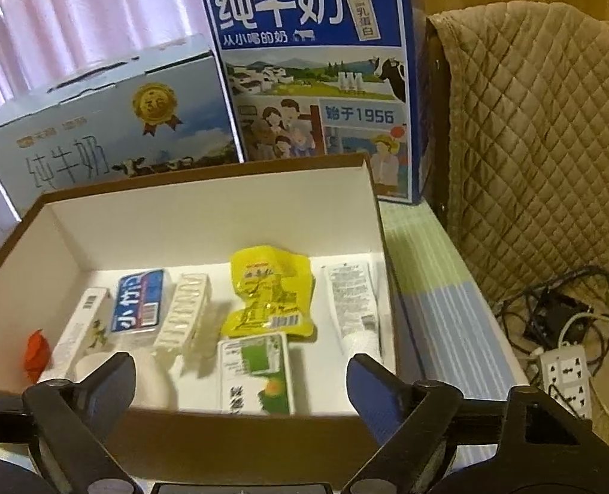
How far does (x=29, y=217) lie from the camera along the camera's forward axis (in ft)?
1.392

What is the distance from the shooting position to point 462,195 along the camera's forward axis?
65.2 cm

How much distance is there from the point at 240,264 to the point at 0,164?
31.3 cm

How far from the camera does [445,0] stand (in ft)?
1.763

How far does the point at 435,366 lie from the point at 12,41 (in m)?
1.513

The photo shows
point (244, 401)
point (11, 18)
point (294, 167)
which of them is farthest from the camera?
point (11, 18)

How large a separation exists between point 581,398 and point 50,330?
0.746 meters

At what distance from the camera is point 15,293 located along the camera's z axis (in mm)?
389

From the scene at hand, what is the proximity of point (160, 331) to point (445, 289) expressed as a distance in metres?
0.280

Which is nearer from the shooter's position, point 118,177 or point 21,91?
point 118,177

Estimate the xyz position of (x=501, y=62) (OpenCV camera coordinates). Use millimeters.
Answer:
(289, -261, 561)

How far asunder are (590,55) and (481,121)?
245mm

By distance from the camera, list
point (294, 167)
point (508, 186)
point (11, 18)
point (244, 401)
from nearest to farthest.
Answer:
point (244, 401) → point (294, 167) → point (508, 186) → point (11, 18)

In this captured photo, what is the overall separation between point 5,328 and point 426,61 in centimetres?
55.4

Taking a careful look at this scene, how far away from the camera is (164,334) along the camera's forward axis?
0.379 meters

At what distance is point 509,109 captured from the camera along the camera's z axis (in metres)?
0.590

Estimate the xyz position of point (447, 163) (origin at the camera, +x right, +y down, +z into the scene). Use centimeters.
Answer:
(21.2, -12.2, 63.1)

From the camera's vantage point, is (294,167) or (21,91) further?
(21,91)

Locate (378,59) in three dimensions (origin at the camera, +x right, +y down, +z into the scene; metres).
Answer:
(0.082, -0.196, 0.441)

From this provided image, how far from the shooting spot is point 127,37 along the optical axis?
4.118 ft

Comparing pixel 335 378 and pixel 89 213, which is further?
pixel 89 213

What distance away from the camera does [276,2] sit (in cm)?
43.6

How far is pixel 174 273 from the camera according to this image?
0.502 m
